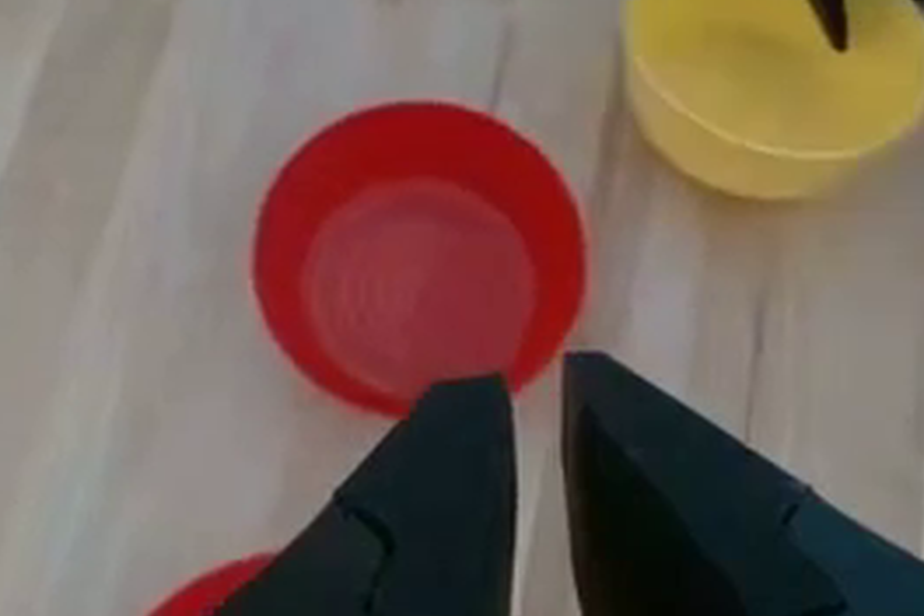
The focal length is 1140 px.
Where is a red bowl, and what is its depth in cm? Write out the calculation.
Pixel: (421, 253)
Opposite edges: (257, 292), (577, 216)
Size in the image = √((577 − 257)² + (292 − 216)²) = 329 px
True size ≈ 11.9 cm
Distance = focal length × true size ÷ size in the image = 1140 × 11.9 ÷ 329 = 41.2 cm
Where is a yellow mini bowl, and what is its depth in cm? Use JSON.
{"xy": [764, 110], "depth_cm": 45.7}
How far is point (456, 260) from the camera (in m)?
0.444
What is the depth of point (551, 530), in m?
0.410
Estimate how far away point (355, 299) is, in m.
0.436
